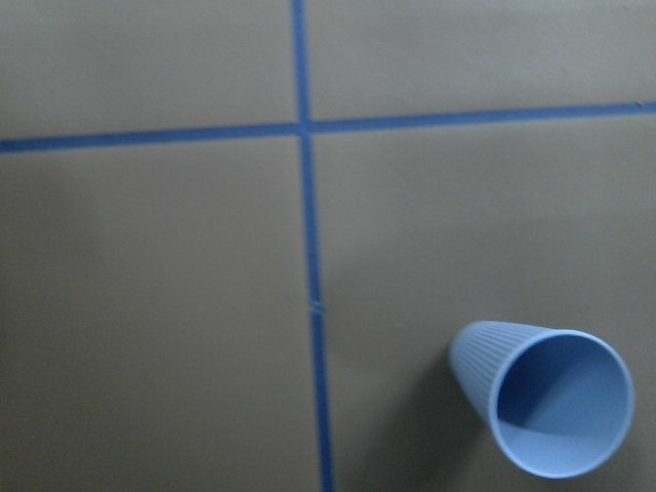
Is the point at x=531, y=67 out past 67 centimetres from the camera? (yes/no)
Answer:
No.
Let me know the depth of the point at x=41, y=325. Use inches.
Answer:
13
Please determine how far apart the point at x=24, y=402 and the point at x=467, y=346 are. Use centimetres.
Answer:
30
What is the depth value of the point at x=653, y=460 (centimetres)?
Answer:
37
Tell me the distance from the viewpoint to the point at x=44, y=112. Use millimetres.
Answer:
314
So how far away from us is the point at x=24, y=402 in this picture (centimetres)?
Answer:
32
